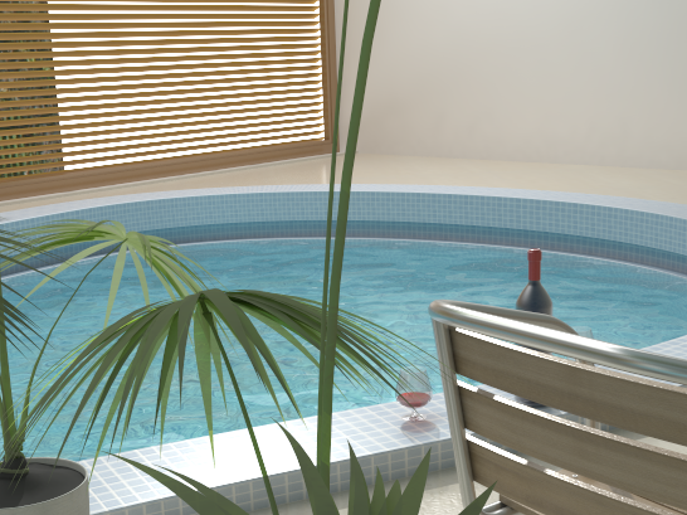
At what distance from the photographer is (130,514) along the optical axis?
250cm

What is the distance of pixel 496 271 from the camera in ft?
21.5

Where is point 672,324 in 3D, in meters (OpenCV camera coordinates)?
(1.55, 0.31, 5.21)

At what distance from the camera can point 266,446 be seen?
284cm

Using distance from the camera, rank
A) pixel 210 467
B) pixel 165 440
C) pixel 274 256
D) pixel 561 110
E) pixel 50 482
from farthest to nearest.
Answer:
pixel 561 110
pixel 274 256
pixel 165 440
pixel 210 467
pixel 50 482

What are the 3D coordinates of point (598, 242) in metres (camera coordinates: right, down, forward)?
(1.58, -0.09, 6.88)

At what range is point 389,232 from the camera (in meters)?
7.77

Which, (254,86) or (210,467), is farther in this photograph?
(254,86)

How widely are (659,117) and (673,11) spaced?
32.0 inches

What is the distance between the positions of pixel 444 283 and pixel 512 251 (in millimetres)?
1047

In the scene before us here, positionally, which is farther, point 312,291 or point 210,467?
point 312,291

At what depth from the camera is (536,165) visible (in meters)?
9.53

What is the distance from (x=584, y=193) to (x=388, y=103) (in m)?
3.33

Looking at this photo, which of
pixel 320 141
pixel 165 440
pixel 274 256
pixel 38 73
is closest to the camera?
pixel 165 440

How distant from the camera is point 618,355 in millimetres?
1254

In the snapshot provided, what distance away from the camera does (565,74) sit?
9.44 meters

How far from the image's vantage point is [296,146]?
10.7 metres

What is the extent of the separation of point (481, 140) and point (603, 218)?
3.49 m

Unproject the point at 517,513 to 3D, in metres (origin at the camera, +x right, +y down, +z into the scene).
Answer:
(0.28, 0.41, 1.75)

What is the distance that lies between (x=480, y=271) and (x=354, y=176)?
2773 mm

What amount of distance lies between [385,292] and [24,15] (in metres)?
4.16

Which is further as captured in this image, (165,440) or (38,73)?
(38,73)

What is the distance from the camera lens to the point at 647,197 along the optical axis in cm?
751
